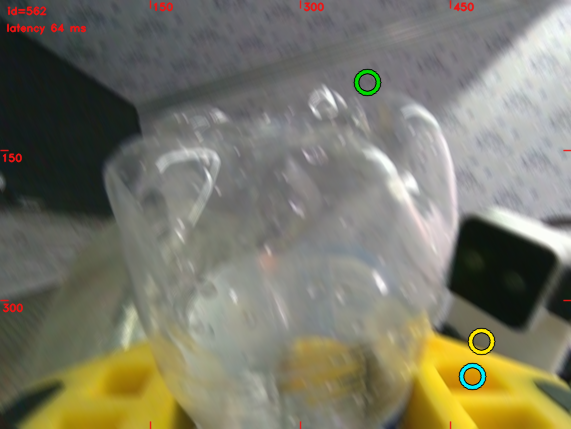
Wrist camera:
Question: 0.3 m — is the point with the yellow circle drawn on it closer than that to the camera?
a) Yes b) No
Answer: a)

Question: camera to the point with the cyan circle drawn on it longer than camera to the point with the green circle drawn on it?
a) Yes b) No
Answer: b)

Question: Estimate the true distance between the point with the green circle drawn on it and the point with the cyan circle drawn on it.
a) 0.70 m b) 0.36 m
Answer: a)

